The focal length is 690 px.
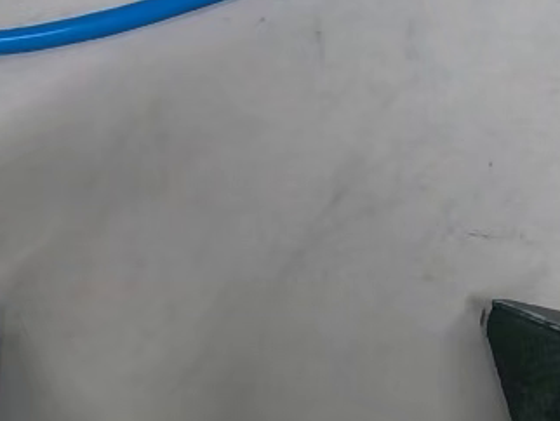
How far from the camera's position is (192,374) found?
0.098 meters

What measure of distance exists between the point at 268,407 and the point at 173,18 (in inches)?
3.43

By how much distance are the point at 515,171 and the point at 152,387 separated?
0.073m

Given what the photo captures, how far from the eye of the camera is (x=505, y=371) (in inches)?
3.90

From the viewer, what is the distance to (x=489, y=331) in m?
0.105

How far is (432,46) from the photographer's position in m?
0.145

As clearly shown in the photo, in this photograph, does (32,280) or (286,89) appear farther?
(286,89)

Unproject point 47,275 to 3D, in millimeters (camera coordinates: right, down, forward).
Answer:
(-37, 11, 106)

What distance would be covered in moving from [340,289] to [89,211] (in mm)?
44

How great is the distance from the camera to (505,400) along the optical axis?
0.100 m

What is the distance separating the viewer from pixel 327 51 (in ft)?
0.465

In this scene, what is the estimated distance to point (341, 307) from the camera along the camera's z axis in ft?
0.353

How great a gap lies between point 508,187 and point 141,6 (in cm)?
8.0

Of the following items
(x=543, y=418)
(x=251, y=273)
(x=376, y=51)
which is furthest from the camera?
(x=376, y=51)

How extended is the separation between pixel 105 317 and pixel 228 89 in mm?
53

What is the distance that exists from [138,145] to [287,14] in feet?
0.153

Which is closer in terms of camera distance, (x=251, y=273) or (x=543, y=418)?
(x=543, y=418)

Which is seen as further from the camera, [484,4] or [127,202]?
[484,4]

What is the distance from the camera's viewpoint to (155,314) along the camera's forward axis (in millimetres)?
104

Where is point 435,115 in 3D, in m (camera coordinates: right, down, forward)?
(0.028, -0.017, 0.133)

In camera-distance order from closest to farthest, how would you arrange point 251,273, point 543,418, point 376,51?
1. point 543,418
2. point 251,273
3. point 376,51

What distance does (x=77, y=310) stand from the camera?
10.3 centimetres

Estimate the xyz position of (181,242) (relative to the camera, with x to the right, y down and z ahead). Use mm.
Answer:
(-16, 5, 112)
